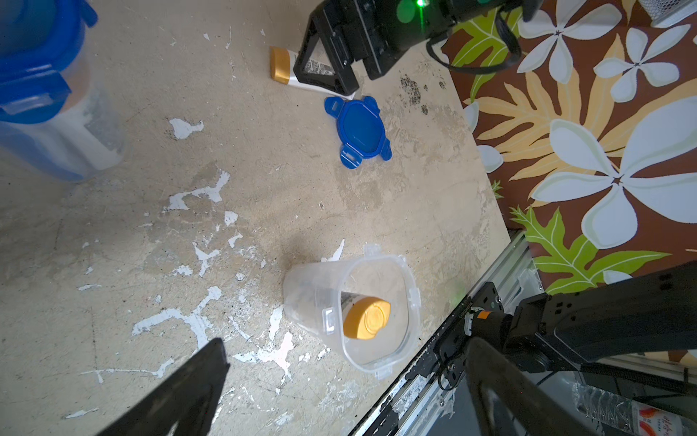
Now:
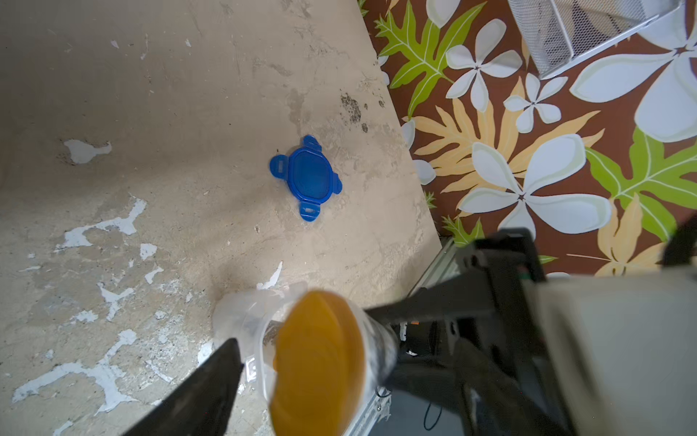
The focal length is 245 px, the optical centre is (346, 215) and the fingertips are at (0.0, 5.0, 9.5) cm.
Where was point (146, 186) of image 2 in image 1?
[229, 160]
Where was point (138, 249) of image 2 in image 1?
[223, 216]
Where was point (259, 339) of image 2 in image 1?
[336, 300]
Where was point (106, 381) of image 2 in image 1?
[198, 329]
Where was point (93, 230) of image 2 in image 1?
[189, 196]
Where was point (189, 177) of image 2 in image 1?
[263, 154]
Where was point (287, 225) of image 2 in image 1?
[349, 204]
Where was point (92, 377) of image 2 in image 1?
[188, 324]
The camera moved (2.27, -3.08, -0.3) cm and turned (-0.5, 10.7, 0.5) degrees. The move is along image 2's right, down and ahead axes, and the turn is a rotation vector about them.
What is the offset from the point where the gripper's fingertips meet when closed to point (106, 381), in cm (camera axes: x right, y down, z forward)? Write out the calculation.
In image 1: (198, 329)
Lens distortion: small
With the camera's turn undone = (198, 329) rotated by (0.5, -10.7, -0.5) degrees = (129, 345)
Shift in y = 345 − 381 = -36 px
Pixels from centre = 345 − 215 = 130 px
Depth = (focal length × move down − pixels from centre × move ahead) ÷ shift = (245 × (-3.08) − 130 × (-0.3)) ÷ (-36) = (-754.6 − (-39)) ÷ (-36) = -715.6 ÷ (-36) = 19.9 cm
Right of the camera ≈ -19.6 cm
Down from the camera ≈ 12.6 cm
Offset = (right, down, depth) − fingertips = (-19.6, 12.6, 19.9) − (0.0, 5.0, 9.5) = (-19.6, 7.6, 10.4) cm
Would the fingertips close on that exact spot? no
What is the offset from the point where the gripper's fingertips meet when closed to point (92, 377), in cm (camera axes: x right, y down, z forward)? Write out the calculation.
In image 1: (188, 324)
Lens distortion: small
With the camera's turn undone = (188, 324) rotated by (0.5, -10.7, -0.5) degrees = (115, 340)
Shift in y = 340 − 377 = -37 px
Pixels from centre = 340 − 215 = 125 px
Depth = (focal length × move down − pixels from centre × move ahead) ÷ shift = (245 × (-3.08) − 125 × (-0.3)) ÷ (-37) = (-754.6 − (-37.5)) ÷ (-37) = -717.1 ÷ (-37) = 19.4 cm
Right of the camera ≈ -20.2 cm
Down from the camera ≈ 12.1 cm
Offset = (right, down, depth) − fingertips = (-20.2, 12.1, 19.4) − (0.0, 5.0, 9.5) = (-20.2, 7.1, 9.9) cm
Would the fingertips close on that exact spot? no
